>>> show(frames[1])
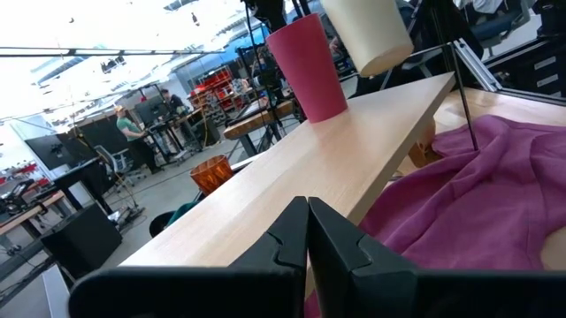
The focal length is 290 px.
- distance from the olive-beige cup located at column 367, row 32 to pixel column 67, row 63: 5.17 meters
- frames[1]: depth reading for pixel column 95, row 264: 2.96 meters
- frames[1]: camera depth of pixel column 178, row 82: 5.10 meters
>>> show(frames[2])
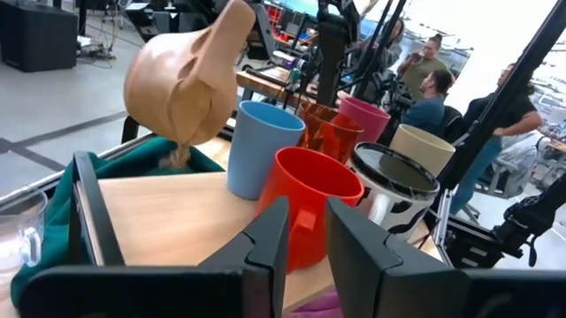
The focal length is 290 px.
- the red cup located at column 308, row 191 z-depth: 0.22 meters
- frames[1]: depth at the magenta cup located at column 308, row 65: 0.37 meters
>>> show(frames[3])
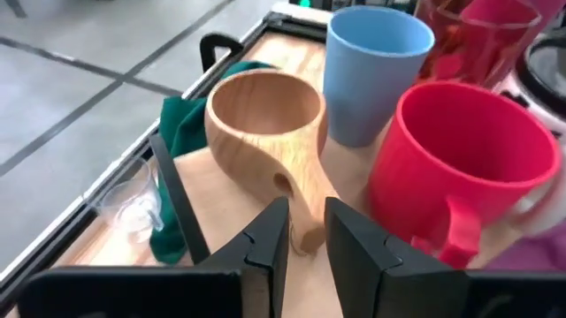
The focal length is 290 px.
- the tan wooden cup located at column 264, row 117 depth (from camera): 0.26 meters
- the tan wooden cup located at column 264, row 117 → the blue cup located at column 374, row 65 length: 0.10 meters
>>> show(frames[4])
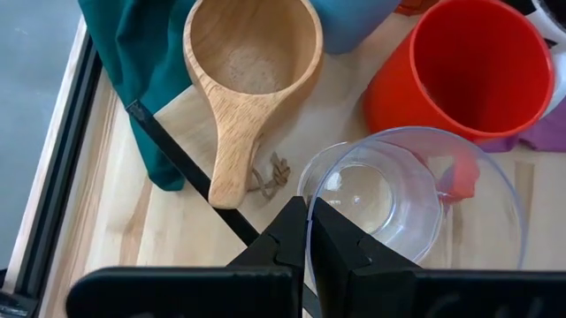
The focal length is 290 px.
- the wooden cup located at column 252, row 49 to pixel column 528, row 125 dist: 0.19 meters
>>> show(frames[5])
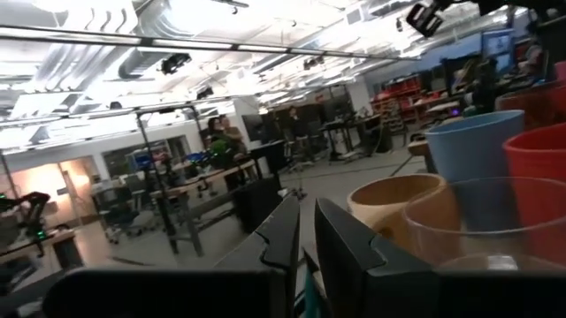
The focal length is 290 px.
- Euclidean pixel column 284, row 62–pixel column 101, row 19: 3.54 meters
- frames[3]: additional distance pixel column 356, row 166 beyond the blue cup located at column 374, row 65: 0.06 meters
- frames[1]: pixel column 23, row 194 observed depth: 3.03 meters
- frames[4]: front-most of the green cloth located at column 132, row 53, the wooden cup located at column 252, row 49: the wooden cup
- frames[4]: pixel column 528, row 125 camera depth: 0.15 meters
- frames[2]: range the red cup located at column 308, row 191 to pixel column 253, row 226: 0.14 meters
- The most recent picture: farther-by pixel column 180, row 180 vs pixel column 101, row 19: 0.73 meters
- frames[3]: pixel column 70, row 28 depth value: 2.48 meters
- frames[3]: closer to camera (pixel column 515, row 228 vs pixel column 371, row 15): pixel column 515, row 228
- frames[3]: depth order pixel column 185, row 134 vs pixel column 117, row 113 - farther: pixel column 117, row 113
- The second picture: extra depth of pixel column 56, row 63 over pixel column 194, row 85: 2.83 meters
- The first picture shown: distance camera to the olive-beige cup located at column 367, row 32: 0.30 meters
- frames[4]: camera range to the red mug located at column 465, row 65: 0.20 meters
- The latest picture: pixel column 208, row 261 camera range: 3.24 meters
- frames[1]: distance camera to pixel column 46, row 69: 3.98 meters
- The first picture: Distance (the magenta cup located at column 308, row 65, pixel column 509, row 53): 0.68 meters
